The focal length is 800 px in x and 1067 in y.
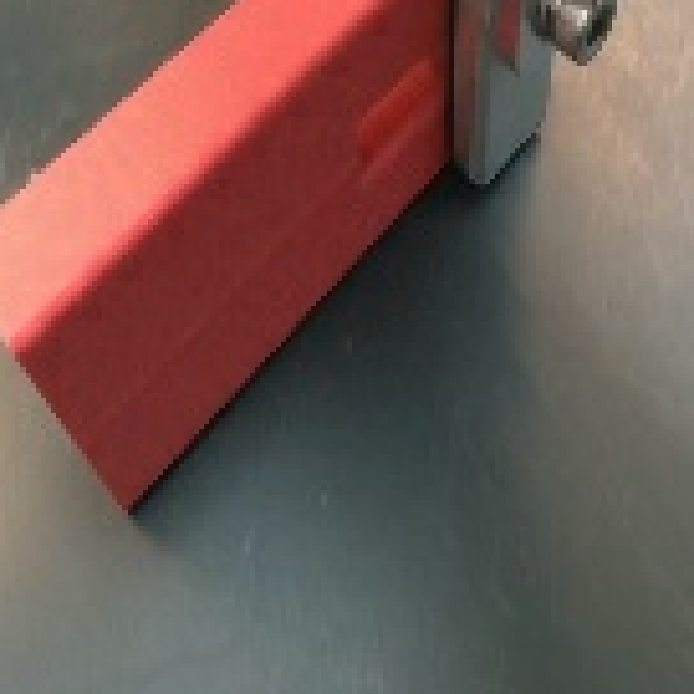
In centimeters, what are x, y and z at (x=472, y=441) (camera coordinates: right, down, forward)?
(2.0, 1.1, 12.5)

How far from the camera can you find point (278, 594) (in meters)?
0.120

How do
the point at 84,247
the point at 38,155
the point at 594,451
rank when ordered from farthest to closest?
the point at 38,155 > the point at 594,451 > the point at 84,247

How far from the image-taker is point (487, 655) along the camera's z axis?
0.113 metres

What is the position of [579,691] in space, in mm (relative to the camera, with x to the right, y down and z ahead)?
(32, 35, 110)

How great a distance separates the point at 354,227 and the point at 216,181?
33 mm

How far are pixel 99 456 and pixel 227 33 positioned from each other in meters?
0.050

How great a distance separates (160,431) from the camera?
0.406 feet

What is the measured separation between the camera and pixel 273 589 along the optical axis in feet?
0.395

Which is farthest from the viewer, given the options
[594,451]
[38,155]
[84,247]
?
[38,155]

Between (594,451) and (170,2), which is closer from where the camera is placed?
(594,451)

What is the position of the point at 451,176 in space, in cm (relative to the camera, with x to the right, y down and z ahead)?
(1.9, -2.4, 14.4)

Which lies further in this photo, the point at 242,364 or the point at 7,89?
the point at 7,89

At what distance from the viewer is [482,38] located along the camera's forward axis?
0.121 meters

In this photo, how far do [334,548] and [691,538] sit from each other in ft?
0.173

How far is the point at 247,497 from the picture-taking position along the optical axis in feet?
0.413

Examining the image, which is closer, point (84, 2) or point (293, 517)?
point (293, 517)

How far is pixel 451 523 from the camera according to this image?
121 millimetres

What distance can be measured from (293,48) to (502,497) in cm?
5.9

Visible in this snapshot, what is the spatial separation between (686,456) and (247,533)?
67 millimetres

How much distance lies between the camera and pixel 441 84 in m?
0.133

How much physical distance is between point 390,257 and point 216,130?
1.69 inches

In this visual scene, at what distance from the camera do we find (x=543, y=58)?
0.135 m
